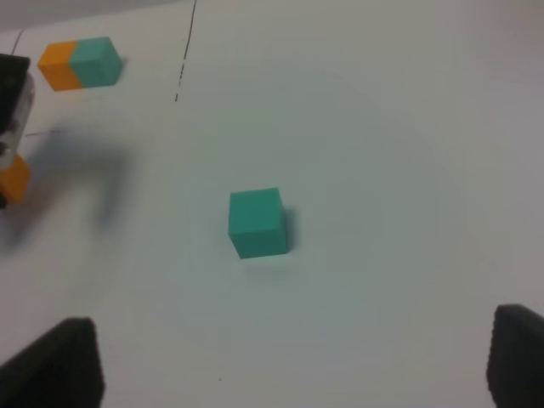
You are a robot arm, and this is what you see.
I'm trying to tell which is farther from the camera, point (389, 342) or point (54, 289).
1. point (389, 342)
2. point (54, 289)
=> 2. point (54, 289)
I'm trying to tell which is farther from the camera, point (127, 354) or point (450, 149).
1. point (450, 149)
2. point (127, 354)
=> 1. point (450, 149)
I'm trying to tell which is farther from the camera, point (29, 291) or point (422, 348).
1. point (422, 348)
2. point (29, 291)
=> 2. point (29, 291)
